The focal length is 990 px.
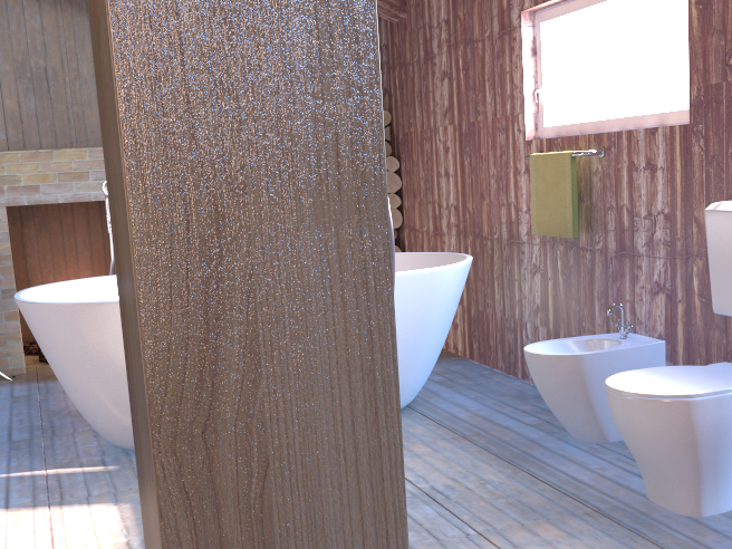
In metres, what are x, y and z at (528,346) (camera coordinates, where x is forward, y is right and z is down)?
(3.76, 0.62, 0.28)

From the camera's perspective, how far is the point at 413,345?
13.6 feet

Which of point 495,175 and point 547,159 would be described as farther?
point 495,175

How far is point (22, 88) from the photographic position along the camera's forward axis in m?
6.02

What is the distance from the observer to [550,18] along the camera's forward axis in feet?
14.6

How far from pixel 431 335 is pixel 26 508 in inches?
68.7

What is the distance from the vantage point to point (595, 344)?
3840mm

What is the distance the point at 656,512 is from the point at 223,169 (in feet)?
7.72

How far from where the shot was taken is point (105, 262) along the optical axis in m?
7.38

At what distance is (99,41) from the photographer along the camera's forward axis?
1030mm

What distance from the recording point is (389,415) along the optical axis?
103 cm

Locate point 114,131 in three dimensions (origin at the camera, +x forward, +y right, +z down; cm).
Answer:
(98, -24, -14)

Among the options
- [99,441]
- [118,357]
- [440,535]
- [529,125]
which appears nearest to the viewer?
[440,535]

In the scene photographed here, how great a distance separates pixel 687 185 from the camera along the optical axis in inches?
138

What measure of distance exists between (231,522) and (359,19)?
20.2 inches

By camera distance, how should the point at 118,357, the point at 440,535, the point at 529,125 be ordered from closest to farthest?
1. the point at 440,535
2. the point at 118,357
3. the point at 529,125

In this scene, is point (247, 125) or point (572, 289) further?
point (572, 289)

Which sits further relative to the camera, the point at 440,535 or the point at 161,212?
the point at 440,535

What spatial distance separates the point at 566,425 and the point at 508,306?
1.33m

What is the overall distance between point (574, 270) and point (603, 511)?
1.56 metres

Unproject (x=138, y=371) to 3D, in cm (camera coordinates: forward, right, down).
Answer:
(100, -23, 10)

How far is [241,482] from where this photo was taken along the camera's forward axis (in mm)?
984

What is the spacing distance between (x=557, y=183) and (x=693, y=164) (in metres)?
0.82
